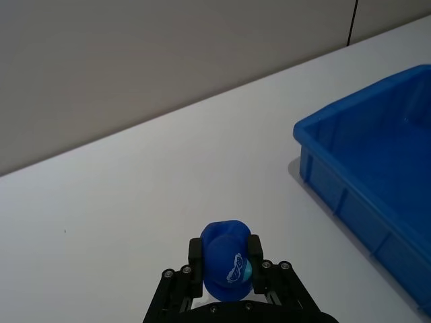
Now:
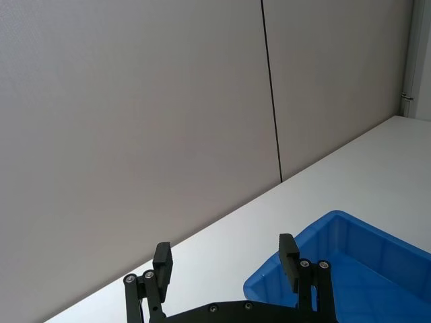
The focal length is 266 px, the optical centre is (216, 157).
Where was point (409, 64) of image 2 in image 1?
out of view
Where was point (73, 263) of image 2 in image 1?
[108, 91]
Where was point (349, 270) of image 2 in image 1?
[417, 139]
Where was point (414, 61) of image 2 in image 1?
out of view
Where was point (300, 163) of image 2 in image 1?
[380, 24]
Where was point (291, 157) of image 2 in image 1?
[371, 12]
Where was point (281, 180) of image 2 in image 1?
[348, 43]
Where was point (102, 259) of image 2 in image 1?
[137, 93]
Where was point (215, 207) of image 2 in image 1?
[264, 60]
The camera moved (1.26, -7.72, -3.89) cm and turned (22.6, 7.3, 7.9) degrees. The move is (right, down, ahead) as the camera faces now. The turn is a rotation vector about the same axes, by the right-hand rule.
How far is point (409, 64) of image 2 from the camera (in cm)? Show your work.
Same point in image 1: out of view, so can't triangulate
Depth by eye ≈ 64.2 cm
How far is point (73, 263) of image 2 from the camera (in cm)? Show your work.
Same point in image 1: (108, 91)
Lens distortion: small
With the camera's turn undone = (108, 91) rotated by (-22.6, -7.3, -7.9) degrees = (66, 215)
Disparity in y = 215 − 263 = -48 px
Pixels from centre = 215 − 157 = 58 px
Depth = (focal length × move down − pixels from centre × move ahead) / disparity = (266 × (-7.72) − 58 × (-3.89)) / (-48) = (-2053.52 − (-225.62)) / (-48) = -1827.9 / (-48) = 38.1 cm
